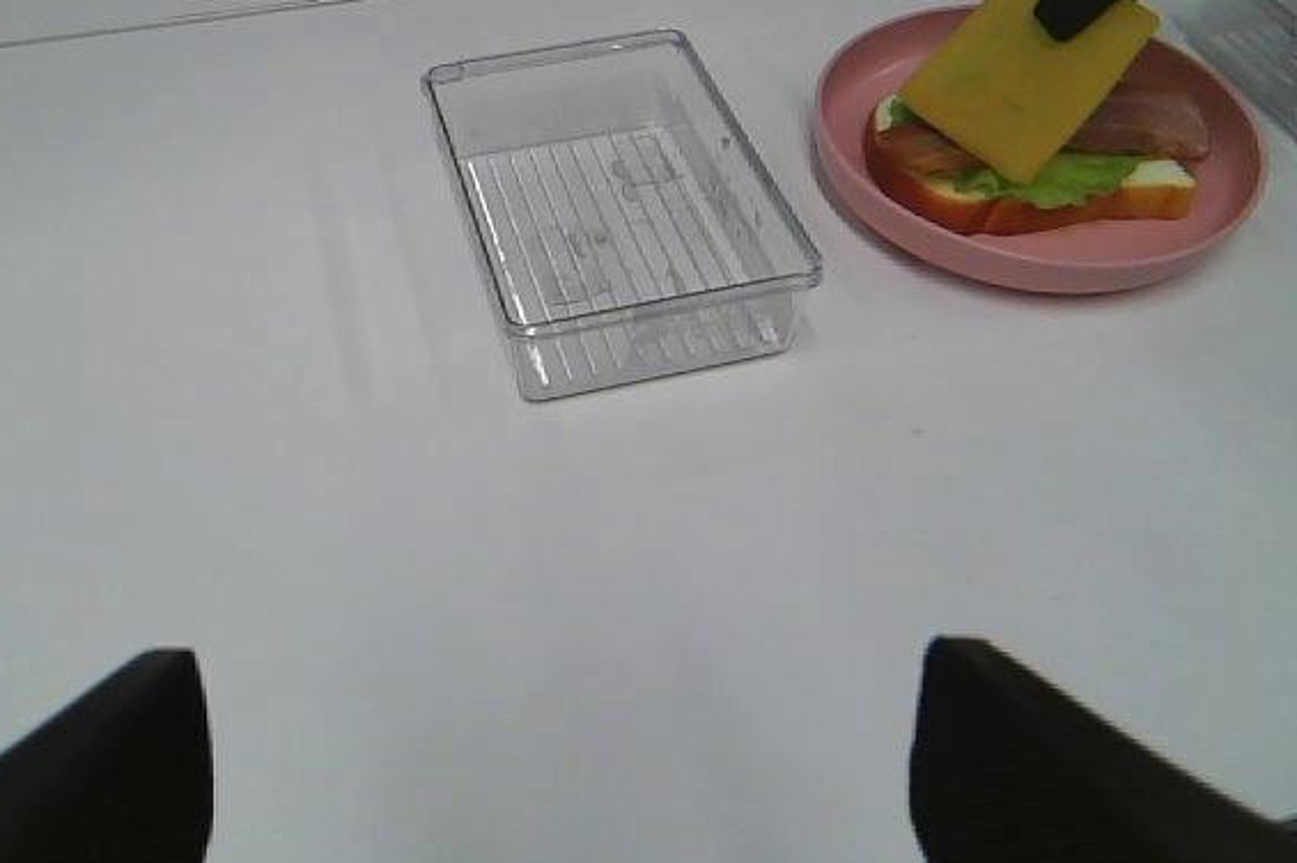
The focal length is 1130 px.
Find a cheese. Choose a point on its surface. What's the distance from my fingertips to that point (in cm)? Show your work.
Where the fingertips would meet: pixel (557, 722), depth ≈ 12.1 cm
Cheese: pixel (1008, 90), depth ≈ 51.6 cm
Forward = object depth − fingertip depth = 51.6 − 12.1 = 39.5 cm
Right of the fingertips ≈ 20.4 cm
Down from the fingertips ≈ -18.3 cm
Straight-line distance = √(forward² + right² + down²) = √(39.5² + 20.4² + (-18.3)²) = 48.1 cm
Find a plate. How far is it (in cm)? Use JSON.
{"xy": [1084, 258], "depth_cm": 52.3}
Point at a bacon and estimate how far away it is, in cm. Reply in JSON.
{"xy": [1137, 120], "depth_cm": 54.2}
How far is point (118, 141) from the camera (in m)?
0.592
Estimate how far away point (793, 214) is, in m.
0.477
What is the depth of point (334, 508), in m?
0.439
